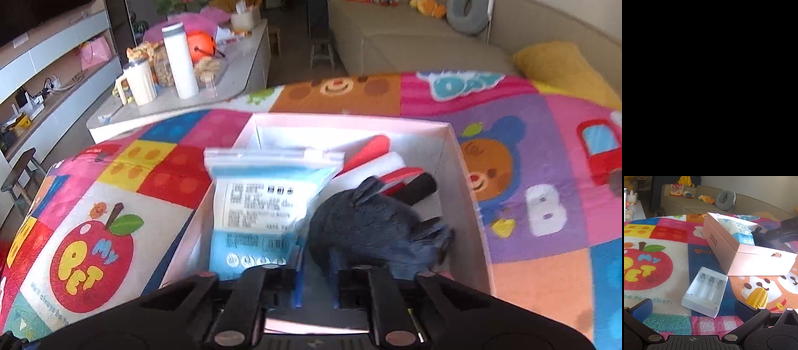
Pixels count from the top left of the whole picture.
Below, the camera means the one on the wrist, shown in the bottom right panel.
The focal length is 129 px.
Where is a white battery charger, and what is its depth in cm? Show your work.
Location: (704, 292)
Edges: (690, 285), (722, 297)
Apparent size = √((722 - 690)² + (297 - 285)²) = 34 px
Real size ≈ 4.7 cm
Depth = focal length × real size / apparent size = 129 × 4.7 / 34 = 17.8 cm
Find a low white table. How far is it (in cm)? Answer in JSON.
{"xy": [637, 212], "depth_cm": 92.1}
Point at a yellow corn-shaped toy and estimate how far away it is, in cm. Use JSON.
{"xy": [758, 295], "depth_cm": 16.0}
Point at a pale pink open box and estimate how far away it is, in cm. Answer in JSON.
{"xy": [728, 245], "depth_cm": 22.5}
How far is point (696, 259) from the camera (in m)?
0.261
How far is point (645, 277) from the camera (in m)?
0.192
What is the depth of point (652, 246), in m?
0.269
